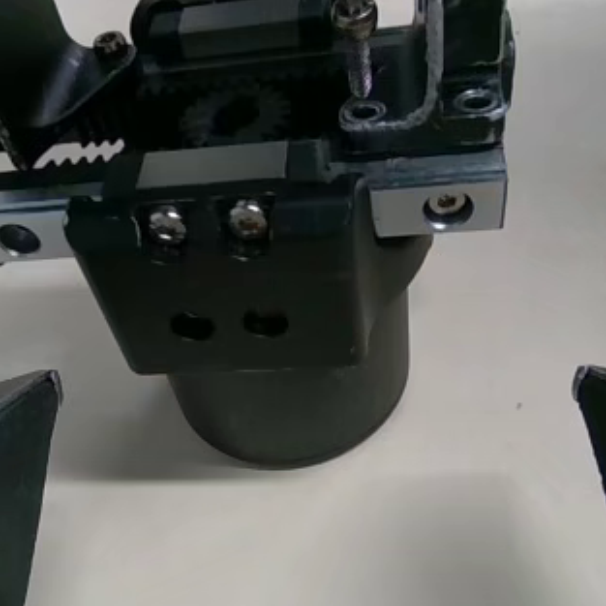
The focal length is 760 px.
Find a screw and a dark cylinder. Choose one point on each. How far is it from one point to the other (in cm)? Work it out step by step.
Screw: at (167, 227), depth ≈ 9.0 cm
Dark cylinder: at (295, 417), depth ≈ 12.4 cm
Gap across the image ≈ 3.1 cm
Depth gap = 12.4 - 9.0 = 3.4 cm
Total distance = √(gap across the image² + depth gap²) = √(3.1² + 3.4²) = 4.6 cm
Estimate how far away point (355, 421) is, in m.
0.13
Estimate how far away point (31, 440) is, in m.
0.09
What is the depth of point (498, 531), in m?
0.12
